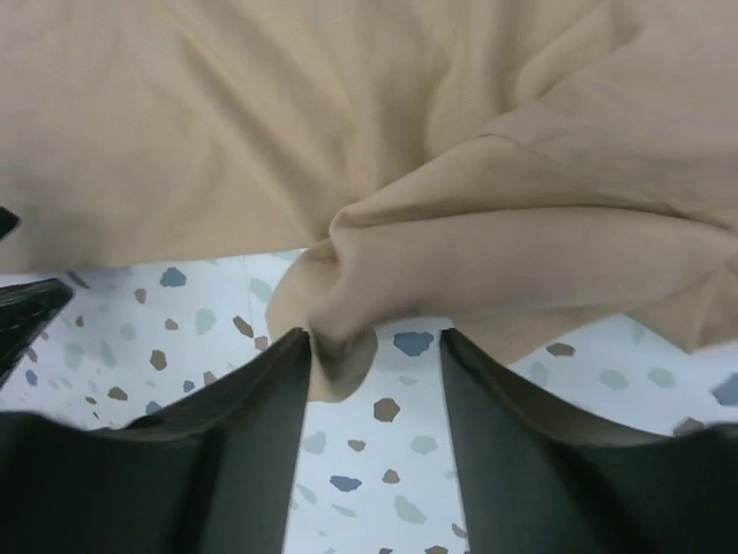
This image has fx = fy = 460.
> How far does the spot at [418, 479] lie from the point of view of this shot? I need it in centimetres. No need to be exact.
23 centimetres
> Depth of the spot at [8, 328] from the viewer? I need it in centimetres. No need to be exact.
20 centimetres
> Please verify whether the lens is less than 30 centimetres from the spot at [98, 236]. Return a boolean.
true
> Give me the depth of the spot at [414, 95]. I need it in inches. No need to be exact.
6 inches
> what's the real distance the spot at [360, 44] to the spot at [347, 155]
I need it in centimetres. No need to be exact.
4 centimetres
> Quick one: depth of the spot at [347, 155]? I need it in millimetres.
179 millimetres
